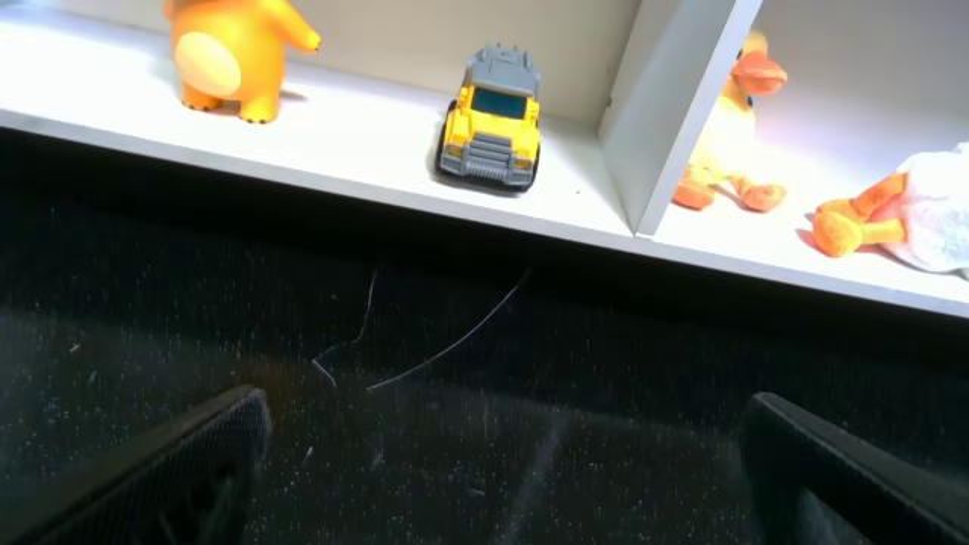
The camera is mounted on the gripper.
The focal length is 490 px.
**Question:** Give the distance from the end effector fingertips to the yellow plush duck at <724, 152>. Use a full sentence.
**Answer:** The gap between the jaw tips and the yellow plush duck at <724, 152> is about 32.8 cm.

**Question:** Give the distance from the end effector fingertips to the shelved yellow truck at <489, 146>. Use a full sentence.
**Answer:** The gap between the jaw tips and the shelved yellow truck at <489, 146> is about 21.2 cm.

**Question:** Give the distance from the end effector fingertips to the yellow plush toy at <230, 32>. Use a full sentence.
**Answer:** The gap between the jaw tips and the yellow plush toy at <230, 32> is about 29.6 cm.

